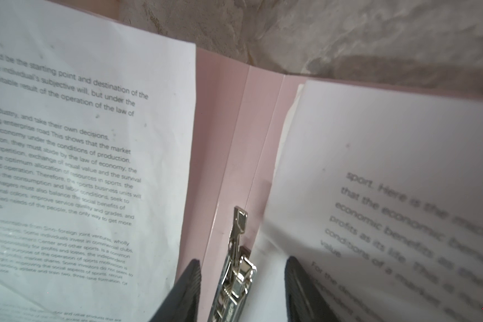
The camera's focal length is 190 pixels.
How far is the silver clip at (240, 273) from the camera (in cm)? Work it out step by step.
Physical size ≈ 2.2 cm
Edge pixels: (222, 269), (253, 277)
Apparent size = sqrt((253 - 222)^2 + (277 - 269)^2) = 32 px
Distance = focal length * physical size / apparent size = 190 * 2.2 / 32 = 13.1 cm
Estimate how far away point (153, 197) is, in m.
0.13
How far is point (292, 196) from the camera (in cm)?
10.1
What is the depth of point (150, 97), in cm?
10.4
